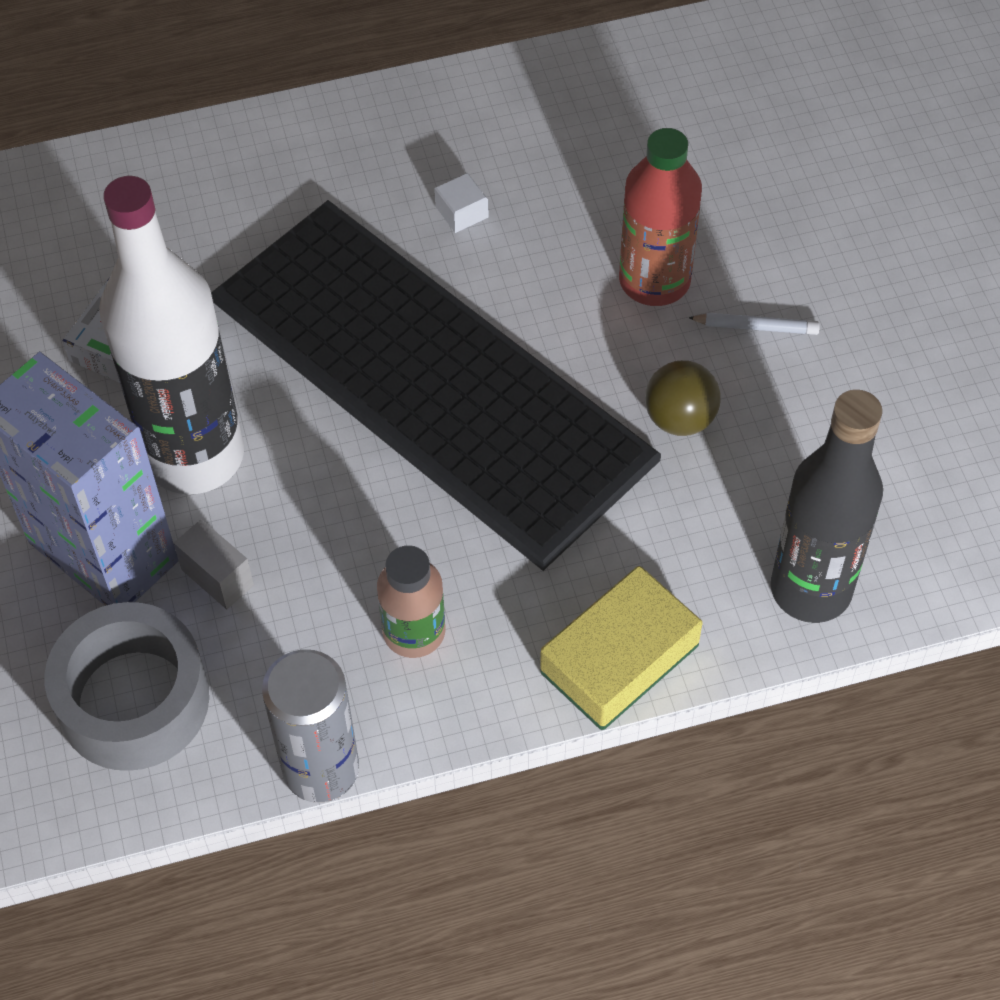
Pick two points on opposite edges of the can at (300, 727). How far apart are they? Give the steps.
True size ≈ 5.2 cm
Endpoints: (272, 733), (351, 718)
Size in pixels = √((351 - 272)² + (733 - 718)²) = 80 px
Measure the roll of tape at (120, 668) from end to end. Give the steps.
True size ≈ 11.6 cm
Endpoints: (95, 609), (161, 762)
Size in pixels = √((161 - 95)² + (762 - 609)²) = 167 px
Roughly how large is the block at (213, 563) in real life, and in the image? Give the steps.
True size ≈ 6.0 cm
Endpoints: (182, 536), (245, 591)
Size in pixels = √((245 - 182)² + (591 - 536)²) = 84 px
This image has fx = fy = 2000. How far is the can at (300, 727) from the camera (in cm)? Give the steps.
Depth = focal length · true size / size in pixels = 2000 · 5.2 / 80 = 130.0 cm
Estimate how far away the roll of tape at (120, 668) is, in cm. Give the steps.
Depth = focal length · true size / size in pixels = 2000 · 11.6 / 167 = 138.9 cm
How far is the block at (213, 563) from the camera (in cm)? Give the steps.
Depth = focal length · true size / size in pixels = 2000 · 6.0 / 84 = 142.9 cm
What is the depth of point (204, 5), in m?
2.958
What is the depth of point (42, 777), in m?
1.377
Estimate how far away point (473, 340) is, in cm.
154.4
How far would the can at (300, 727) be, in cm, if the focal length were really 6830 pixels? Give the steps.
Depth = focal length · true size / size in pixels = 6830 · 5.2 / 80 = 443.9 cm
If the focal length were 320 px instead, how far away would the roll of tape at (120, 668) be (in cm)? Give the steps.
Depth = focal length · true size / size in pixels = 320 · 11.6 / 167 = 22.2 cm
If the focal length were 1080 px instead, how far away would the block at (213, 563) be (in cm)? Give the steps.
Depth = focal length · true size / size in pixels = 1080 · 6.0 / 84 = 77.1 cm
